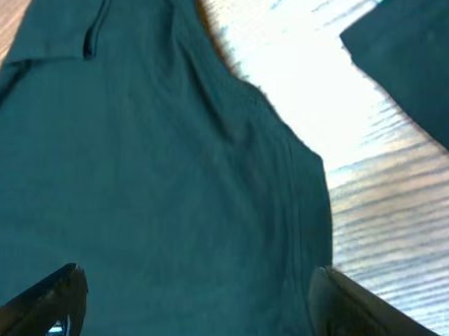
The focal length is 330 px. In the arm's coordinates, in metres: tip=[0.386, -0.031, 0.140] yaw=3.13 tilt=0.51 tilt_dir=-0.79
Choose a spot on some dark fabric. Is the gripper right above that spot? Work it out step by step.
Dark fabric: pixel (120, 163)
Going straight down, the gripper lands at: (275, 196)
Gap right in the image: about -0.131 m
Gap up in the image: about 0.017 m
Image right, in the arm's axes = (cos(yaw), sin(yaw)) = (cos(3.13), sin(3.13)) = (-1.000, 0.012)
Image up, in the arm's axes = (-sin(yaw), cos(yaw)) = (-0.012, -1.000)
Move = gap right * image right + gap up * image up = -0.131 * (-1.000, 0.012) + 0.017 * (-0.012, -1.000) = (0.131, -0.019) m
Goal = tip + move = (0.386, -0.031) + (0.131, -0.019) = (0.517, -0.050) m
Length of the move = sqrt(0.131^2 + (-0.019)^2) = 0.132 m
Lined up (within 0.02 m)? 0.132 >= 0.02, so no
